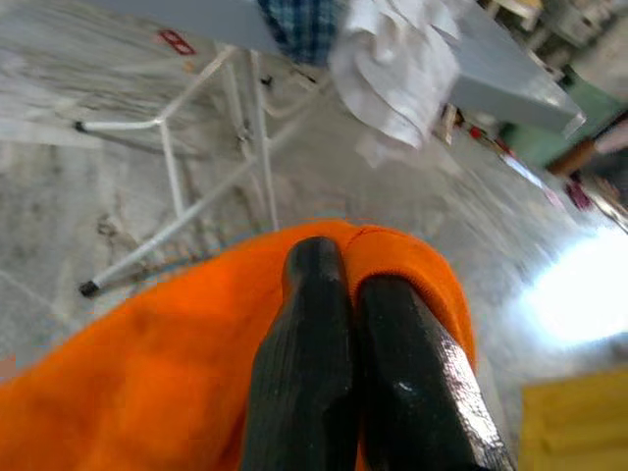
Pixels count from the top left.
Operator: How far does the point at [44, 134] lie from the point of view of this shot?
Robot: It's roughly 39.6 inches from the lens.
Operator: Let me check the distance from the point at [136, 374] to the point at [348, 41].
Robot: Roughly 13.4 inches.
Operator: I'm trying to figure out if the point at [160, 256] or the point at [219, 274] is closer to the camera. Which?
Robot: the point at [219, 274]
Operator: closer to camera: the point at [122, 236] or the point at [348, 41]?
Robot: The point at [348, 41] is nearer.
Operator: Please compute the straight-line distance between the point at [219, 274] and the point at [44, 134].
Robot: Best guess: 45.0 inches.
